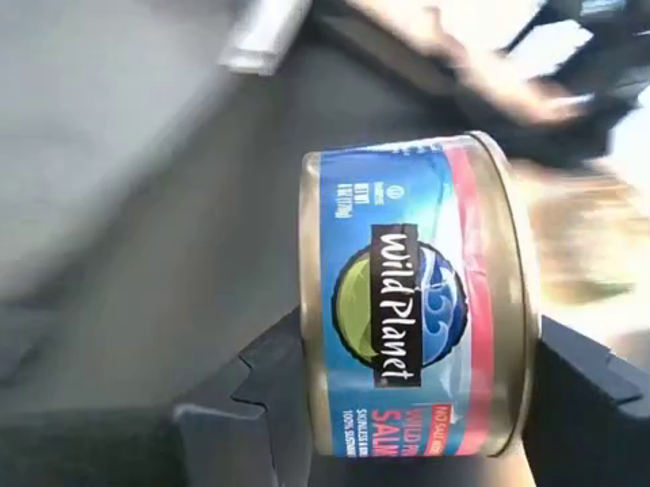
From where this photo was taken, how far away is the blue-label tin at pixel column 415, row 291? (in inches)
Answer:
3.0 in
Measure the blue-label tin at pixel column 415, row 291 to the spot at column 262, row 177, straight line. (in inches)
Answer:
13.6 in
How much is the distance from the spot at column 285, row 443 to the spot at column 592, row 356? (in inches)
Answer:
2.1 in
Is the spot at column 222, row 303 nearer than 20 in to the camera or not? Return a boolean.
Answer:
true
The spot at column 592, row 356: less than 1.1 in from camera? Return a boolean.
Answer:
false
how far is it the spot at column 222, row 303 to the spot at column 29, row 249
(in inches)
Answer:
5.2 in
